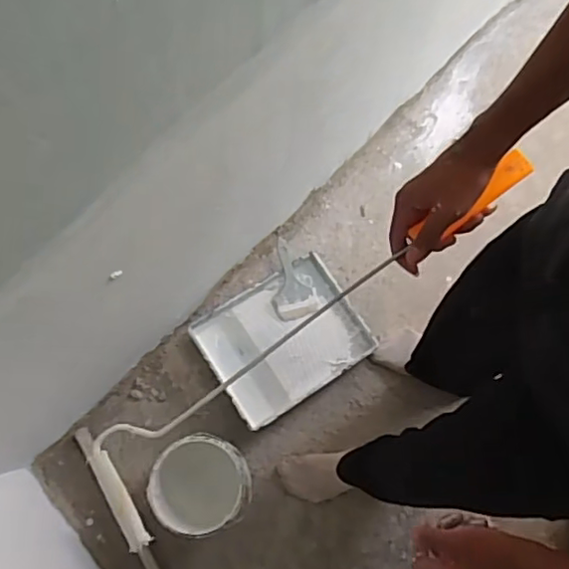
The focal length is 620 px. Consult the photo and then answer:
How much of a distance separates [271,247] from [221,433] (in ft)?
1.53

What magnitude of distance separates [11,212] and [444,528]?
540 millimetres

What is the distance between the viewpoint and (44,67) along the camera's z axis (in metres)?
0.49

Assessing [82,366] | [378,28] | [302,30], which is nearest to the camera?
[302,30]

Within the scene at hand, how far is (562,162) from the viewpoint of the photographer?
5.735 ft

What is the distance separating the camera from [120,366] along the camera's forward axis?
1.39 meters

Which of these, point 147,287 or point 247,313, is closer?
point 147,287

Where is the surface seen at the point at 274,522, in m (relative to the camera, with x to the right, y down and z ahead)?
(-0.024, 0.538, 1.433)

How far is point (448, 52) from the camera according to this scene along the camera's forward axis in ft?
5.42

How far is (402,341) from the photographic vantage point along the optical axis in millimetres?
1504

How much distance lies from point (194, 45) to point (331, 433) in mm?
1055

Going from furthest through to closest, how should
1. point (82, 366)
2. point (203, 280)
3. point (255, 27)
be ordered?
1. point (203, 280)
2. point (82, 366)
3. point (255, 27)

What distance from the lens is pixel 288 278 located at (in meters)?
1.50

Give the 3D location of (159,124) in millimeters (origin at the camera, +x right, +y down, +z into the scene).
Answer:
(-141, -181, 691)

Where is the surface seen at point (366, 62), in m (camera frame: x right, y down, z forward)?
(0.157, -0.426, 1.163)

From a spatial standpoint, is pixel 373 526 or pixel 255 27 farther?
pixel 373 526

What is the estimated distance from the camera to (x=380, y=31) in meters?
1.11

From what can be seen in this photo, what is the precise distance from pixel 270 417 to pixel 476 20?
1202 millimetres

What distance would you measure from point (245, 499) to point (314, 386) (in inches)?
11.35

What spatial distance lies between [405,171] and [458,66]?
0.36 m

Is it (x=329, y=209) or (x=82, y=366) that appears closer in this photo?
(x=82, y=366)

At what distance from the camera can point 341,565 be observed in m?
1.43

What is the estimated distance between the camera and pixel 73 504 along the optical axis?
1412 millimetres
